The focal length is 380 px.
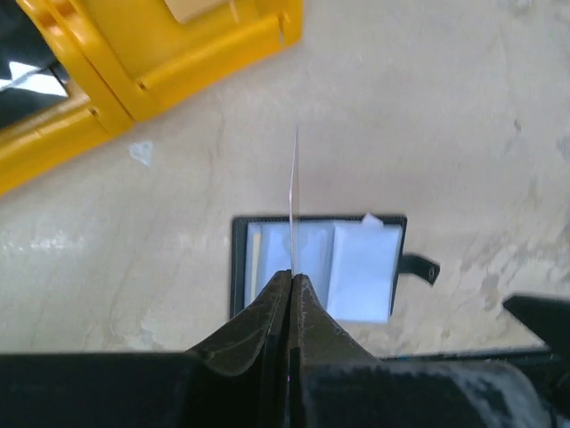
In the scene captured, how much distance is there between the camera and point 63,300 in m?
0.28

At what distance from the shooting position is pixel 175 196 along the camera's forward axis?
11.34 inches

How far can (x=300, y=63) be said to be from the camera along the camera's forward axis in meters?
0.29

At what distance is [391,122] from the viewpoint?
32.2 centimetres

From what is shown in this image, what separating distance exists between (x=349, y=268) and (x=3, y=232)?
256mm

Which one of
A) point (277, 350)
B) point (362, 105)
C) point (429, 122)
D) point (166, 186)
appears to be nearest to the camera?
point (277, 350)

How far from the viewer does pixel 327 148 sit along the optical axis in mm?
312

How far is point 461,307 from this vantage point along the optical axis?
40.5 centimetres

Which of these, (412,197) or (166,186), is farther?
(412,197)

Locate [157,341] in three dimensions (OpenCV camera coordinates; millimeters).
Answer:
(-102, 103, 314)

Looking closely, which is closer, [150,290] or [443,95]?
[150,290]

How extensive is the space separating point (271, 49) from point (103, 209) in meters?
0.16

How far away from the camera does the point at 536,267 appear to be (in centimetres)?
42.4

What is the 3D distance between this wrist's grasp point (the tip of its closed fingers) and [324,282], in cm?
19.1

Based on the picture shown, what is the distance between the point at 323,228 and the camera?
0.32 metres

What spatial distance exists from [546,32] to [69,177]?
426 mm

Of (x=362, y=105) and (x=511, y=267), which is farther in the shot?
(x=511, y=267)

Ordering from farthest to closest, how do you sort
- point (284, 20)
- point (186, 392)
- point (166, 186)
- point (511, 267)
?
point (511, 267)
point (166, 186)
point (284, 20)
point (186, 392)

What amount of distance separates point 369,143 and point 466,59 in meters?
0.12

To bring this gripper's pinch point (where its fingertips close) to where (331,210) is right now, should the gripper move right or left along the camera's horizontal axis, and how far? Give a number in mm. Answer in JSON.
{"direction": "right", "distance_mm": 37}

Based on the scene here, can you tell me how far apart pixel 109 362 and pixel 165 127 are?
26.0 centimetres

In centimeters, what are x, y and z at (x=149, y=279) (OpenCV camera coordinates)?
(-10.3, 5.0, 29.9)

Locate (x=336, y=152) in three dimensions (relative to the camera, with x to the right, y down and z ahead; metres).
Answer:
(0.043, -0.051, 0.315)

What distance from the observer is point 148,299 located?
0.995ft

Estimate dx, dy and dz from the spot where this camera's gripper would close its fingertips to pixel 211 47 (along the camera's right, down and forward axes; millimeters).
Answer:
(-45, -122, 77)

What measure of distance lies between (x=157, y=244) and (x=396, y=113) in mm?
221

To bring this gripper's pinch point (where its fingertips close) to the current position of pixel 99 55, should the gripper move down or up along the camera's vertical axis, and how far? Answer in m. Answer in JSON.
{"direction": "up", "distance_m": 0.100}
